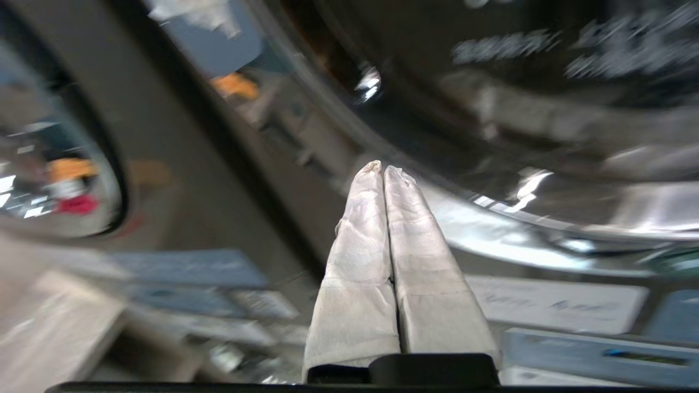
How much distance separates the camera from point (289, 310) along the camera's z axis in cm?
57.2

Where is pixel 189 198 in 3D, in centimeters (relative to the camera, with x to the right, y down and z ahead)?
(-18.1, -0.2, 40.1)

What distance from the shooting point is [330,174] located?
31.3 centimetres

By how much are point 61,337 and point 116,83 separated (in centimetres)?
113.8

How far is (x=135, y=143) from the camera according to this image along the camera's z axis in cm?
34.7

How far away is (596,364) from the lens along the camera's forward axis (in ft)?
1.38

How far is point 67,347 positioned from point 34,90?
1.04 m

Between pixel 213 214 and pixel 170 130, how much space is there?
0.12m

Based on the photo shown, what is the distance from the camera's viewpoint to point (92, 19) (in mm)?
269

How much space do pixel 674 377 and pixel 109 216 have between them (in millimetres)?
700

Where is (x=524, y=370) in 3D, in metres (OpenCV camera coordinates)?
(0.241, 0.234, 0.487)

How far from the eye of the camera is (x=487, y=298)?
0.36 meters

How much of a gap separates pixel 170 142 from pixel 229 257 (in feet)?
0.64

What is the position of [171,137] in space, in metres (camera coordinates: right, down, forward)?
(-0.168, -0.060, 0.336)

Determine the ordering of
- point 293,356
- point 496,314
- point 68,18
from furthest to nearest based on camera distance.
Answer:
point 293,356, point 496,314, point 68,18

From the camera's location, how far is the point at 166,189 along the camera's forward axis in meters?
0.40

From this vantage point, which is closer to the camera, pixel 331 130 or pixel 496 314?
pixel 331 130

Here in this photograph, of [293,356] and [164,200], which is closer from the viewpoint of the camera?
[164,200]

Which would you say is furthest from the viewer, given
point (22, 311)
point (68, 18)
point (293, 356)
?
point (22, 311)

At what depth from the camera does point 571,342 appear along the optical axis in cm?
39.2

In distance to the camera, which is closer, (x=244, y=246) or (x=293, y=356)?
(x=244, y=246)

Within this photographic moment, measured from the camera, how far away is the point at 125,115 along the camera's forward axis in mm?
325

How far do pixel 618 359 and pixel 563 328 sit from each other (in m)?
0.09
